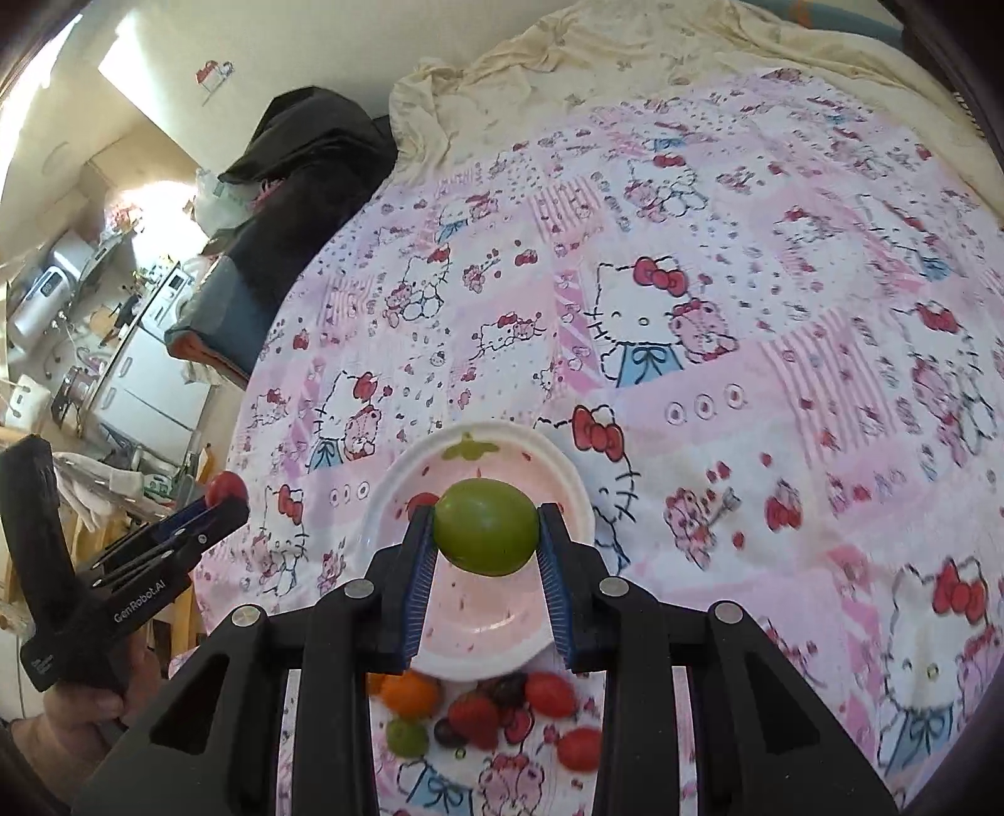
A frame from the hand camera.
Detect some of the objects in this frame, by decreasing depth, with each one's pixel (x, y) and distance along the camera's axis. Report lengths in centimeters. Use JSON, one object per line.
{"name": "pink plate", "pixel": [477, 627], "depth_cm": 25.4}
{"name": "orange fruit", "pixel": [411, 695], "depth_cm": 21.6}
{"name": "dark purple fruit", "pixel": [507, 692], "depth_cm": 20.5}
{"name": "dark purple fruit", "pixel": [444, 734], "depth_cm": 20.2}
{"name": "red strawberry", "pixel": [474, 716], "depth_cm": 19.3}

